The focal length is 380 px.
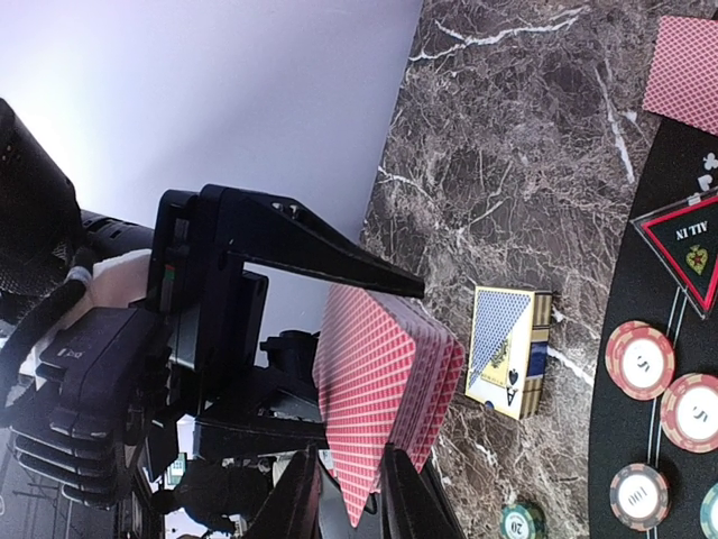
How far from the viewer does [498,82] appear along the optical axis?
0.962 ft

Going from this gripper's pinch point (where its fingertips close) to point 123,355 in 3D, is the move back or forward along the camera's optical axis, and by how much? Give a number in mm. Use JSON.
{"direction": "back", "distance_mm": 19}

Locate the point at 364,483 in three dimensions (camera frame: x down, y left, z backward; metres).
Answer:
(0.067, -0.005, -0.108)

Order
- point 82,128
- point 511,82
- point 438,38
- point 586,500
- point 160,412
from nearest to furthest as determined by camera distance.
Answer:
point 160,412, point 586,500, point 511,82, point 438,38, point 82,128

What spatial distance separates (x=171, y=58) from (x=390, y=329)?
0.495 m

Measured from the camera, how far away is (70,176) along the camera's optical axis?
45.1 cm

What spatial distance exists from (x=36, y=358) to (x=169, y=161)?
1.633 ft

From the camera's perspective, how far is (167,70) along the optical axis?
42.6cm

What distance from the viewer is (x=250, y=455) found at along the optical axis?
143mm

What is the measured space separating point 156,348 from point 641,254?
0.230 m

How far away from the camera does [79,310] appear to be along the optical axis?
85 mm

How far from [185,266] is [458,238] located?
0.276 metres

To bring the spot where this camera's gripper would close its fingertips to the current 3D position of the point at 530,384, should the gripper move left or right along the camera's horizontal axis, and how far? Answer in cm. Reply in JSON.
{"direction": "right", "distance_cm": 12.4}

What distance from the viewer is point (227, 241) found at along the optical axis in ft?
0.410

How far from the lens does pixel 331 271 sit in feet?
0.434

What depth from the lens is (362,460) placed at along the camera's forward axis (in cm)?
11.3

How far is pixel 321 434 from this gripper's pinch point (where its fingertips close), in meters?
0.059

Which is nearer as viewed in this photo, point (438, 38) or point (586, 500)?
point (586, 500)

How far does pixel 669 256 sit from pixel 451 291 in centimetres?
21.9

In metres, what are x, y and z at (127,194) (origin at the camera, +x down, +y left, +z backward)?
(-0.111, 0.325, -0.494)

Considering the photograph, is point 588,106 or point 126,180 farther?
point 126,180

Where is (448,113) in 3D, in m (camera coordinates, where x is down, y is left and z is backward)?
(-0.163, -0.104, -0.369)

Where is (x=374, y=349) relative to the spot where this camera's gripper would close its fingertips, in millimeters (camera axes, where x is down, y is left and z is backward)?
(-26, -8, -30)

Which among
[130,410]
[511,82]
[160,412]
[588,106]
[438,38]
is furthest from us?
[438,38]

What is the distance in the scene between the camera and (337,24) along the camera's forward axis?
450mm

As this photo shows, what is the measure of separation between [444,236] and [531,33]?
20.9cm

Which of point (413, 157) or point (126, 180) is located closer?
point (413, 157)
